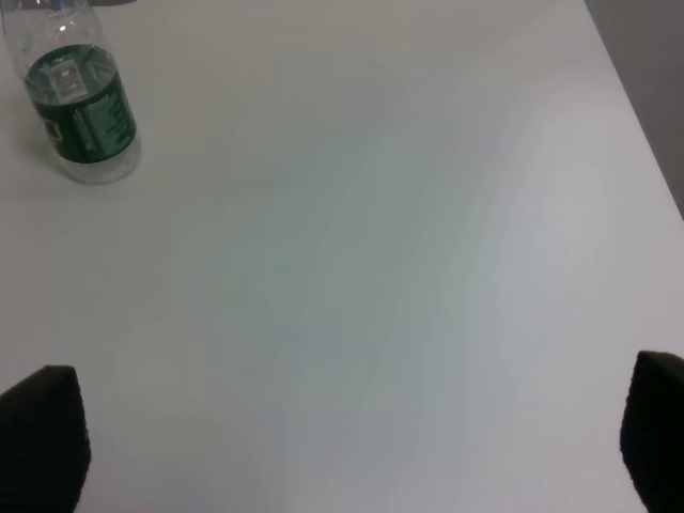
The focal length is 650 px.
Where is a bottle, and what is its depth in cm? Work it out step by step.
Position in the image: (65, 64)
Opposite edges: (32, 100), (115, 68)
Size in the image = sqrt((115 - 32)^2 + (100 - 68)^2) = 89 px
Actual size ≈ 5.0 cm
Depth = focal length * actual size / size in the image = 650 * 5.0 / 89 = 36.5 cm
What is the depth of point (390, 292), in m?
0.410
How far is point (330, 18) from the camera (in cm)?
59.8
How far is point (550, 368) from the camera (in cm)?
38.5
